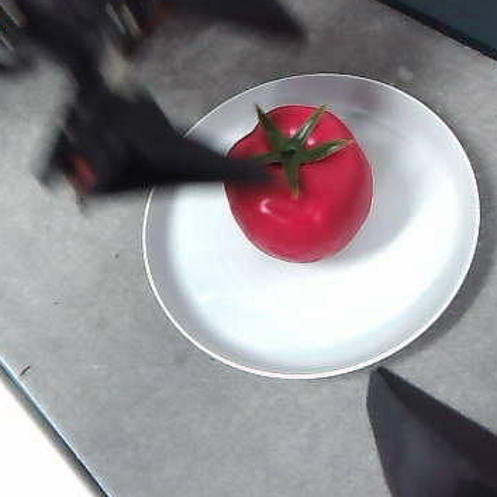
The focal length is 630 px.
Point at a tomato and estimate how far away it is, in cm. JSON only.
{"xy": [300, 217], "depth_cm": 31.7}
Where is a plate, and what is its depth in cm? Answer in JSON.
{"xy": [266, 316], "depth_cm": 35.6}
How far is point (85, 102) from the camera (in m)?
0.280
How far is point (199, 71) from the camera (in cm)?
44.3
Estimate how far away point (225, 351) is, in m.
0.348
